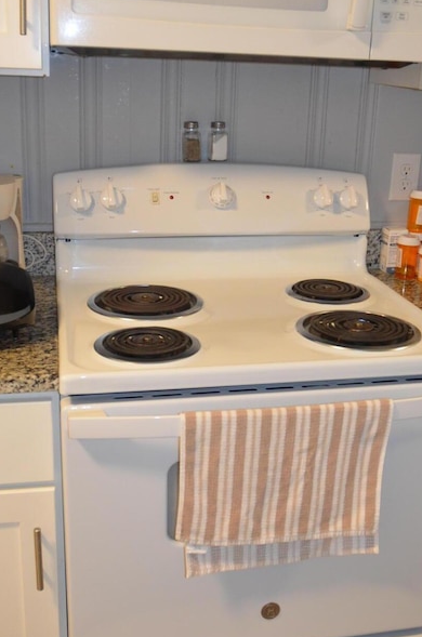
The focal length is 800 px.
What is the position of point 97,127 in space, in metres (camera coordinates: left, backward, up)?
(0.27, -1.88, 0.45)

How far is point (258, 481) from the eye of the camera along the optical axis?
54.3 inches

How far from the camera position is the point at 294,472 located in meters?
1.39

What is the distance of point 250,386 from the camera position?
4.62 ft

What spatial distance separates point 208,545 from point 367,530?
0.29 metres

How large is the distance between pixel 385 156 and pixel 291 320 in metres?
0.66

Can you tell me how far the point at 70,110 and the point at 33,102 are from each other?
9 centimetres

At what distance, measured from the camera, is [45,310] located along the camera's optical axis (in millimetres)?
1667

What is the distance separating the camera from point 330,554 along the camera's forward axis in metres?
1.47

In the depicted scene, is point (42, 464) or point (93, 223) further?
point (93, 223)

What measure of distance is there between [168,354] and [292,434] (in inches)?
10.1

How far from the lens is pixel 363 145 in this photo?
2.03 m

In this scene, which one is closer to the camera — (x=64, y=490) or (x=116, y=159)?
(x=64, y=490)

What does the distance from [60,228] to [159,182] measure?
25cm

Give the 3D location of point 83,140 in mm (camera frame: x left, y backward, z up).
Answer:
(299, -1885, 421)

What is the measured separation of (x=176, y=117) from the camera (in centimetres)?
191

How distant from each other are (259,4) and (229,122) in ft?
1.40

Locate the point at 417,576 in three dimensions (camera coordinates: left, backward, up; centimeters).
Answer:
(-41, -159, -52)

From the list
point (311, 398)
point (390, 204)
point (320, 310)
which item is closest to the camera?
point (311, 398)

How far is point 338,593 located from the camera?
1.55 metres

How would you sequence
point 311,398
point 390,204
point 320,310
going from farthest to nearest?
point 390,204 > point 320,310 > point 311,398

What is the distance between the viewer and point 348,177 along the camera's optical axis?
193cm

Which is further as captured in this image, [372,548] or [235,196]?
[235,196]
